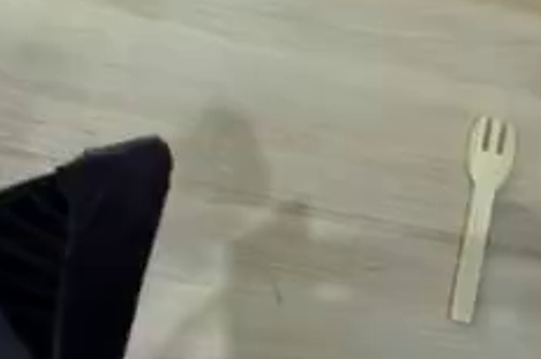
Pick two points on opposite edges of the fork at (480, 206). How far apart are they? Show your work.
Actual size ≈ 11.4 cm
Endpoints: (461, 323), (496, 118)
Apparent size = √((496 − 461)² + (323 − 118)²) = 208 px
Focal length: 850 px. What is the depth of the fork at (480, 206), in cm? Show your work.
Depth = focal length × actual size ÷ apparent size = 850 × 11.4 ÷ 208 = 46.6 cm
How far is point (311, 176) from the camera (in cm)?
46.5
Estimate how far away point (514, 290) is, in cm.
46.5
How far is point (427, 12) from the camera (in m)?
0.491
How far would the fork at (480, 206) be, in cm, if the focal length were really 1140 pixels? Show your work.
Depth = focal length × actual size ÷ apparent size = 1140 × 11.4 ÷ 208 = 62.5 cm
